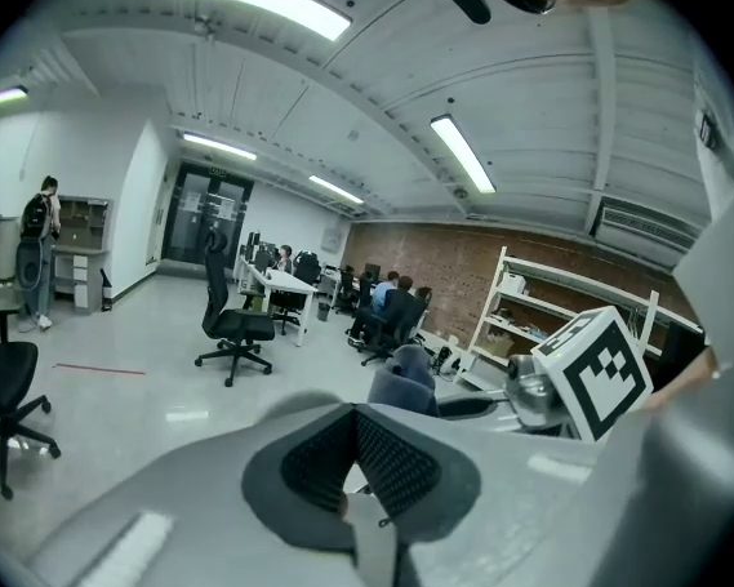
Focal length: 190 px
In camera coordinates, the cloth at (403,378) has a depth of 0.15 m.
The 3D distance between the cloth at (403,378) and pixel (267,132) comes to 3.76 m.
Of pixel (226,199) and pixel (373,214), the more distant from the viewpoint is pixel (373,214).
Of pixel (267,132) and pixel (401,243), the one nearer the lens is pixel (267,132).
